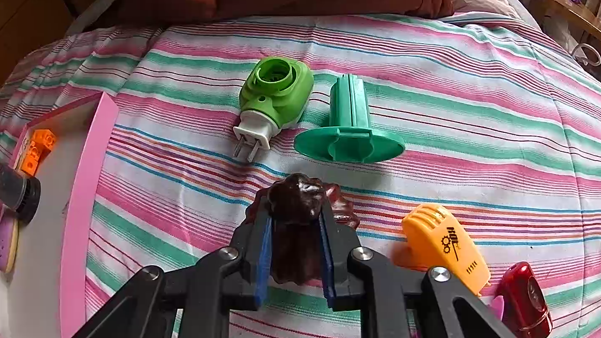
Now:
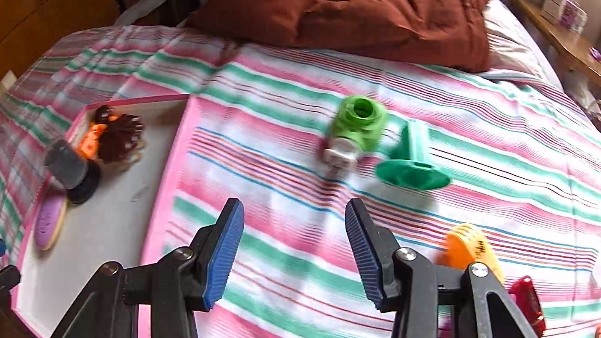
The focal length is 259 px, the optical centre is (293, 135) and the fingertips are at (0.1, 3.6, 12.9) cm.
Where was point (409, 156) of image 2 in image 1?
[339, 121]
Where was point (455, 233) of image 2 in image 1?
[414, 220]
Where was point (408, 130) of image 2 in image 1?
[337, 89]
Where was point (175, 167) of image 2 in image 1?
[88, 172]
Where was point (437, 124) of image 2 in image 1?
[386, 78]
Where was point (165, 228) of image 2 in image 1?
[88, 236]
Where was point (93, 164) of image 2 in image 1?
[35, 181]
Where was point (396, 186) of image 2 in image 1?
[332, 161]
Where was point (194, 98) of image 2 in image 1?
[105, 95]
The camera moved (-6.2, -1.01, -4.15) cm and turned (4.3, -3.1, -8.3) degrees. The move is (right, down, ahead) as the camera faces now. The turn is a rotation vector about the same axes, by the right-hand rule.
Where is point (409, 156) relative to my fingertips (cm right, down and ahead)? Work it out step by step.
In image 1: (339, 121)
Lens distortion: too large to triangulate
Depth by eye ≈ 20.9 cm
Right of the camera ≈ 10.1 cm
Down from the camera ≈ 1.8 cm
From the fingertips = (right, down, depth) - fingertips = (10.1, 1.8, 20.9) - (0.1, 3.6, 12.9) = (10.0, -1.8, 8.0) cm
Would the fingertips close on that exact spot? no
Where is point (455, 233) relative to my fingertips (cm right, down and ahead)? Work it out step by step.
In image 1: (414, 220)
Lens distortion: too large to triangulate
Depth by eye ≈ 17.0 cm
Right of the camera ≈ 13.2 cm
Down from the camera ≈ 8.1 cm
From the fingertips = (right, down, depth) - fingertips = (13.2, 8.1, 17.0) - (0.1, 3.6, 12.9) = (13.1, 4.5, 4.1) cm
Would the fingertips close on that exact spot? no
